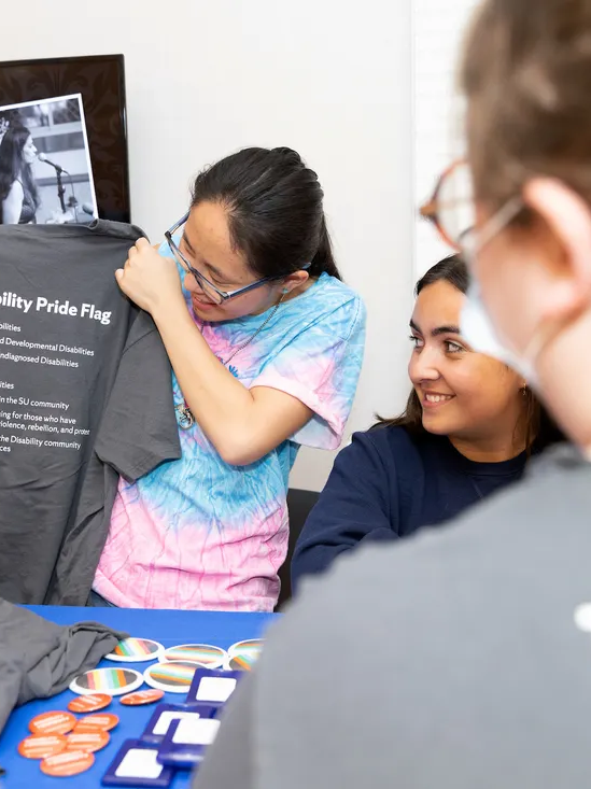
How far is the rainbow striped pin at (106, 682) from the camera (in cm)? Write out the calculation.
Opposite edges: (70, 682), (143, 682)
Real size ≈ 10.8 cm
Apparent size = 143 − 70 = 73 px
Focal length ≈ 940 px
Depth = focal length × real size ÷ apparent size = 940 × 10.8 ÷ 73 = 139.1 cm
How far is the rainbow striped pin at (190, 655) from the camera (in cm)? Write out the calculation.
Opposite edges: (163, 651), (227, 659)
Real size ≈ 10.1 cm
Apparent size = √((227 − 163)² + (659 − 651)²) = 64 px
Depth = focal length × real size ÷ apparent size = 940 × 10.1 ÷ 64 = 148.3 cm
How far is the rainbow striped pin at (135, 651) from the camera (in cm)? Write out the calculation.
Opposite edges: (106, 655), (160, 655)
Real size ≈ 8.7 cm
Apparent size = 160 − 106 = 54 px
Depth = focal length × real size ÷ apparent size = 940 × 8.7 ÷ 54 = 151.4 cm
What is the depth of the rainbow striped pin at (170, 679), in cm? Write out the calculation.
Opposite edges: (143, 677), (193, 677)
Real size ≈ 7.5 cm
Apparent size = 193 − 143 = 50 px
Depth = focal length × real size ÷ apparent size = 940 × 7.5 ÷ 50 = 141.0 cm
